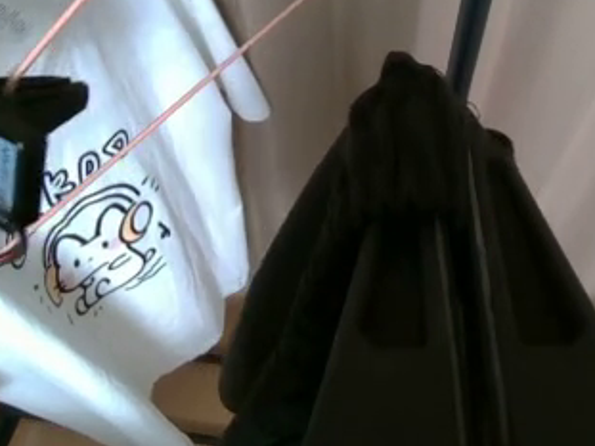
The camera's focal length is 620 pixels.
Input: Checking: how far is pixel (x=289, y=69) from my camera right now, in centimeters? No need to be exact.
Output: Approx. 81 centimeters
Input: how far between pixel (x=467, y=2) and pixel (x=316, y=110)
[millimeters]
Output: Approx. 542 millimeters
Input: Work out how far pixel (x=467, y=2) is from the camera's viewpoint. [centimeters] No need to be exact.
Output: Approx. 36 centimeters
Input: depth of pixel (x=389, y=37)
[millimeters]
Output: Approx. 732 millimeters
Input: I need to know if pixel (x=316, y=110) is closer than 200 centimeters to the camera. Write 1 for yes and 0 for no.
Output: 1
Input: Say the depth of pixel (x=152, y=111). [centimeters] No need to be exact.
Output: Approx. 70 centimeters
